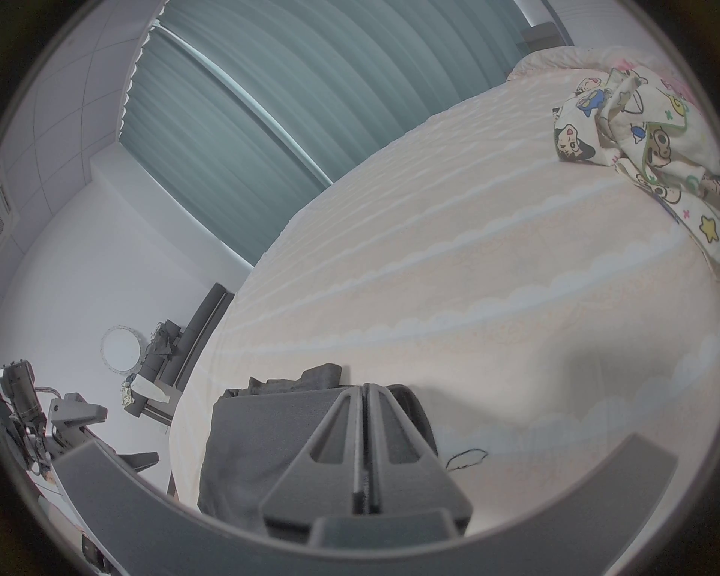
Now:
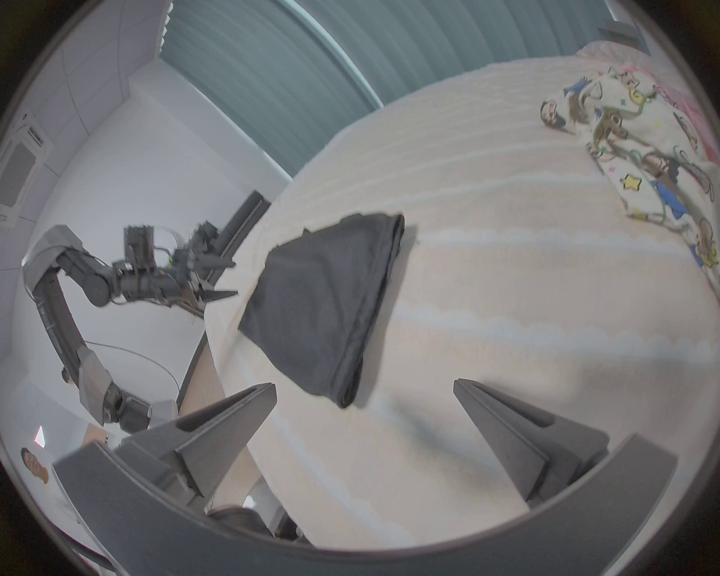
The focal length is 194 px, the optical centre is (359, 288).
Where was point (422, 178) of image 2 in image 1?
[427, 280]
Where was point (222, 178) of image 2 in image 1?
[181, 272]
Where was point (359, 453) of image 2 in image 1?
out of view
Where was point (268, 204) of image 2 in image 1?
[231, 297]
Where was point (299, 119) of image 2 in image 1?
[252, 206]
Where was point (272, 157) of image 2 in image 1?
[230, 247]
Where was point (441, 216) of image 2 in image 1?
[513, 380]
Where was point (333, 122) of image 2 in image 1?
[286, 206]
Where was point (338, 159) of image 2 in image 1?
[293, 248]
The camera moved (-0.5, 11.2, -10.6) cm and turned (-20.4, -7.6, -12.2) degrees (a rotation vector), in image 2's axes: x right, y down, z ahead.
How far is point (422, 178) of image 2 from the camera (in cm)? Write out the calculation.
In image 1: (427, 280)
Lens distortion: too large to triangulate
Depth by eye ~ 24.9 cm
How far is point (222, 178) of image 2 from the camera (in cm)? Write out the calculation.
In image 1: (181, 272)
Lens distortion: too large to triangulate
Depth by eye ~ 181.1 cm
